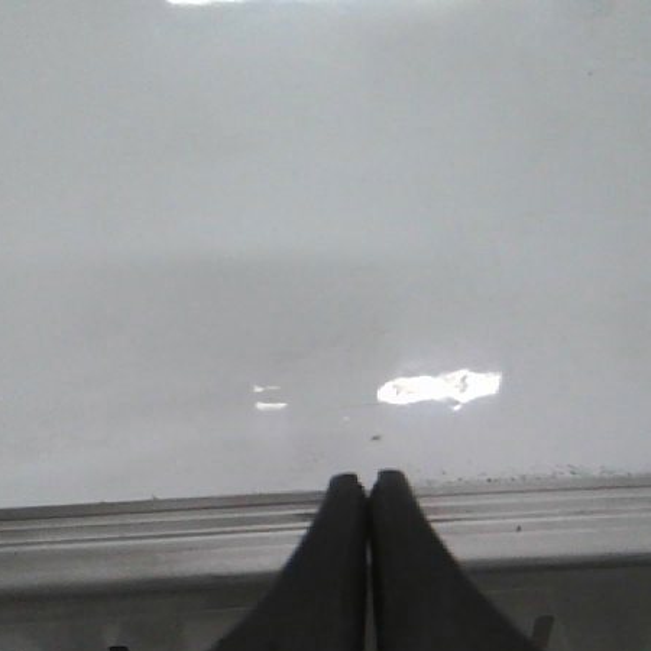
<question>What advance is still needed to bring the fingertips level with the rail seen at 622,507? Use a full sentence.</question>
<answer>Moving straight along its axis, the tool tip reaches the level of the rail seen at 622,507 after 4.3 cm.</answer>
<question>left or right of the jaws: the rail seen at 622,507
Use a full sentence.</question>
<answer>With respect to the fingers, the rail seen at 622,507 is located on the right.</answer>
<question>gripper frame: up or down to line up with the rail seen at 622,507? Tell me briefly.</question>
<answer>Move the gripper down.</answer>
